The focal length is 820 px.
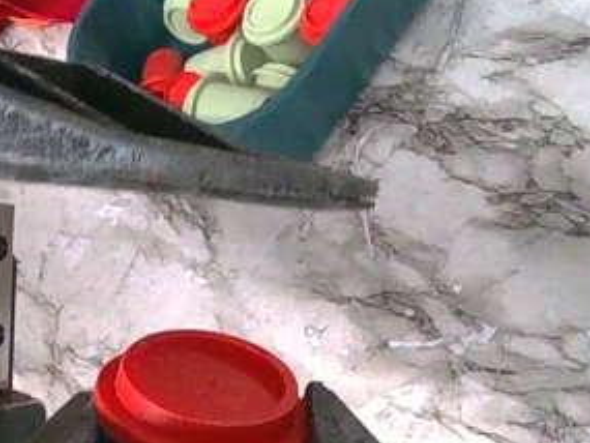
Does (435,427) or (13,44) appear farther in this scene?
(13,44)

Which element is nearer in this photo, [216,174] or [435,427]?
[216,174]

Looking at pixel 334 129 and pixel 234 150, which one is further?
pixel 334 129

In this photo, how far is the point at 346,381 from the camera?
371mm

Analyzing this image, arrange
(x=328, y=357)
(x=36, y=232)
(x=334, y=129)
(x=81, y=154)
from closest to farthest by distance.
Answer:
(x=81, y=154) → (x=328, y=357) → (x=334, y=129) → (x=36, y=232)

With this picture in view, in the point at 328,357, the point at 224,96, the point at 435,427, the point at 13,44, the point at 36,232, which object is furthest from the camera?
the point at 13,44

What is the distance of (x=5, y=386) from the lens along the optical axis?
0.593ft

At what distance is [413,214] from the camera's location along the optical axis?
1.318 ft

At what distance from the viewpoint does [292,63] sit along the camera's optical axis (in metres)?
0.45

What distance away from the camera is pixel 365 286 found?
39.1 cm

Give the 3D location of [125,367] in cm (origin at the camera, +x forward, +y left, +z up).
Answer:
(12.7, 2.7, -2.3)

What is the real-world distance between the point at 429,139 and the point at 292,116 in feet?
0.24

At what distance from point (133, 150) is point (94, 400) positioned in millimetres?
40

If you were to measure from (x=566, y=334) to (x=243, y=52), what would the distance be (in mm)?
218

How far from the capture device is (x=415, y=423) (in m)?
0.35

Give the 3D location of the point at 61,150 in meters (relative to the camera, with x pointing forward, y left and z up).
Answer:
(0.120, 0.035, 0.011)

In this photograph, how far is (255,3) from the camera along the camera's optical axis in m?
0.45

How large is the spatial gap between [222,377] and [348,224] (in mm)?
286

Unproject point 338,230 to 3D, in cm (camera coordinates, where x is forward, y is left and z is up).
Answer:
(41.2, -2.1, -0.5)

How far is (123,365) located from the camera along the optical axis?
12.8cm

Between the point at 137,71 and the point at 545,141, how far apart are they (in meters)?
0.23

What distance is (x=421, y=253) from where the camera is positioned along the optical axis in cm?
39.0
